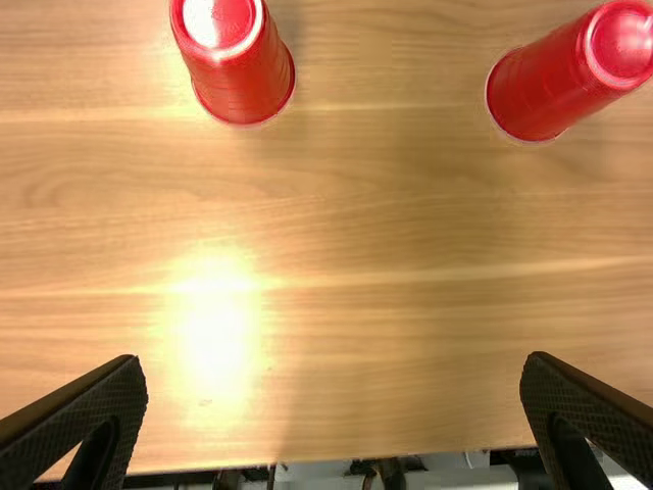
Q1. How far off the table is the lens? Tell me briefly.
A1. The lens's height over the table is 38.2 cm.

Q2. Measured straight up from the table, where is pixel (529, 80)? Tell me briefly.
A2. Pixel (529, 80) is 6.0 cm above the table.

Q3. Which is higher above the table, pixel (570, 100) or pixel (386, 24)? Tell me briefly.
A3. The one that's higher is pixel (570, 100).

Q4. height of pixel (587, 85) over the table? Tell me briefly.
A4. Relative to the table, the height of pixel (587, 85) is 10.3 cm.

